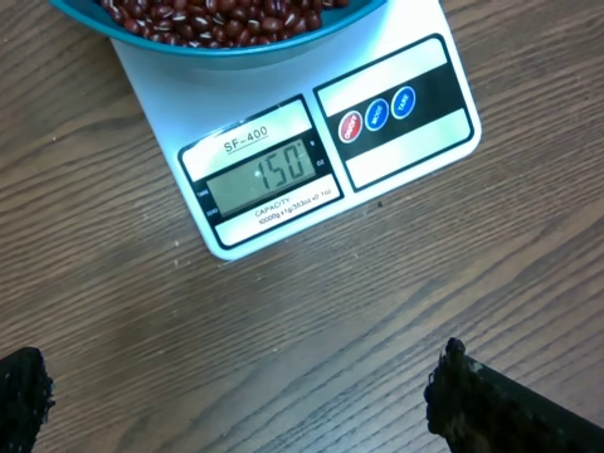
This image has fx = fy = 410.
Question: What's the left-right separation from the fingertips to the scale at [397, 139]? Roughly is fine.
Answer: Best guess: 8 centimetres right.

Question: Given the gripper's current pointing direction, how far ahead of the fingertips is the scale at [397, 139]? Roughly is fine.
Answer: 13 centimetres in the pointing direction.

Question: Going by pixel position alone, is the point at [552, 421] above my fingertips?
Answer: No.

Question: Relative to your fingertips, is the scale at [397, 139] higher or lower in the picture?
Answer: The scale at [397, 139] is higher in the picture.

